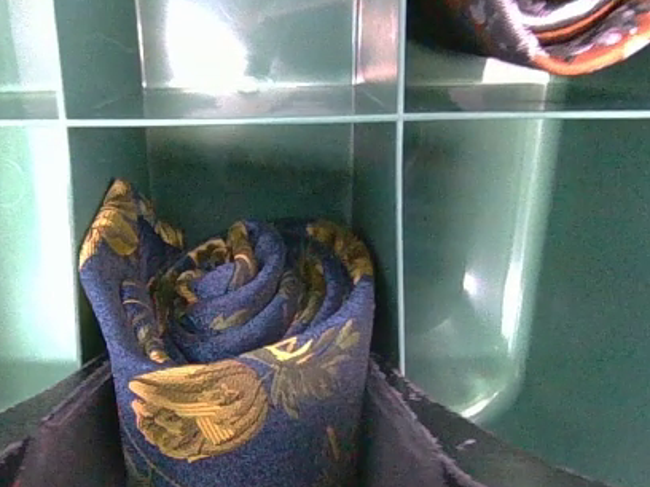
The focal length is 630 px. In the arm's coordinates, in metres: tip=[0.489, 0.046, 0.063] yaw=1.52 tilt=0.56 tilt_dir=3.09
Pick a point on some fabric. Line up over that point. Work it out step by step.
Fabric: at (236, 335)
Where the gripper would land: (244, 356)
Error right in the picture ≈ -0.001 m
Error up in the picture ≈ 0.011 m
Picture right, in the arm's axes = (cos(yaw), sin(yaw)) = (cos(1.52), sin(1.52)) = (0.051, 0.999)
Picture up, in the arm's axes = (-sin(yaw), cos(yaw)) = (-0.999, 0.051)
Move = error right * picture right + error up * picture up = -0.001 * (0.051, 0.999) + 0.011 * (-0.999, 0.051) = (-0.011, 0.000) m
Target = tip + move = (0.489, 0.046) + (-0.011, 0.000) = (0.478, 0.046) m
Length of the move = sqrt((-0.011)^2 + 0.000^2) = 0.011 m
Already lined up (within 0.02 m)? 0.011 < 0.02, so yes
